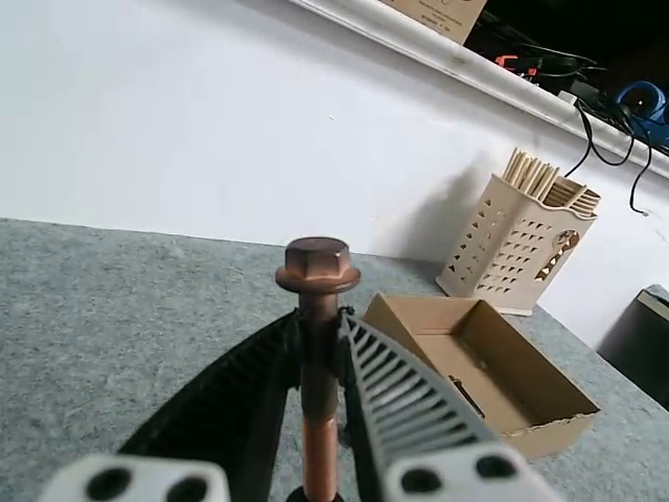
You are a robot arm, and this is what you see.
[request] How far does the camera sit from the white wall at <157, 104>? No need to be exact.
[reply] 40cm.
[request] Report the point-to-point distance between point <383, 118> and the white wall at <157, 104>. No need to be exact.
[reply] 24cm.
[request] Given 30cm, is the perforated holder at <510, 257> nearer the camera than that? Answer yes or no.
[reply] No.
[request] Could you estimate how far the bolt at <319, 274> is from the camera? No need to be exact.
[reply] 11cm.
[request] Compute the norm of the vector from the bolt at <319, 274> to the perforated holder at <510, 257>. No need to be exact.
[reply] 52cm.
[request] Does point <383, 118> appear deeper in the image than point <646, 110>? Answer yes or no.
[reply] No.
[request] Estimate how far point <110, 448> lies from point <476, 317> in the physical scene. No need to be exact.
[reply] 38cm.
